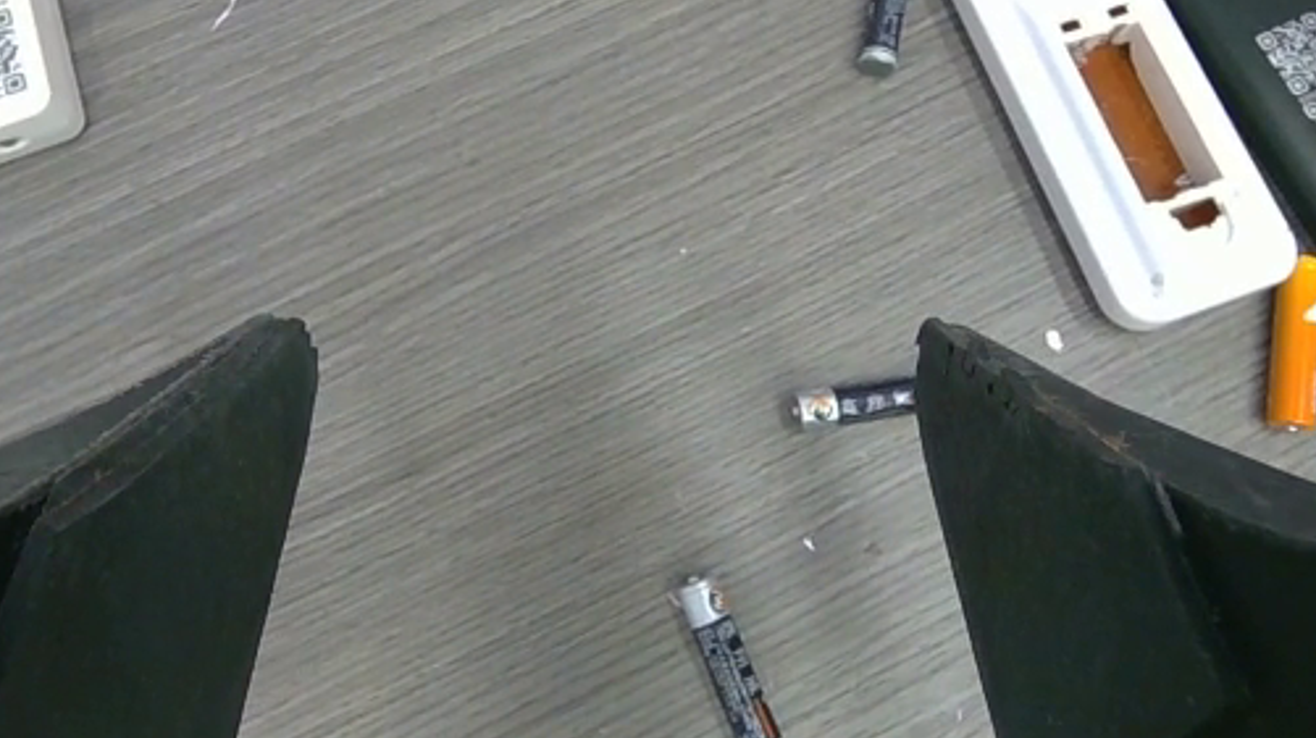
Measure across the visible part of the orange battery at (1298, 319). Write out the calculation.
Actual span ≈ 4.3 cm
Edge pixels: (1291, 429), (1303, 256)
Span in pixels = √((1303 − 1291)² + (429 − 256)²) = 173 px
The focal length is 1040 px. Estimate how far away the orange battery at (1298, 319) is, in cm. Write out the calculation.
Depth = focal length × actual span / span in pixels = 1040 × 4.3 / 173 = 25.8 cm
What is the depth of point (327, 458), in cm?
25.1
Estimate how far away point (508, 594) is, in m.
0.241
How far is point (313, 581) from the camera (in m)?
0.242
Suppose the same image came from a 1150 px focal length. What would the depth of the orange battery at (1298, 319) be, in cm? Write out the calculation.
Depth = focal length × actual span / span in pixels = 1150 × 4.3 / 173 = 28.6 cm
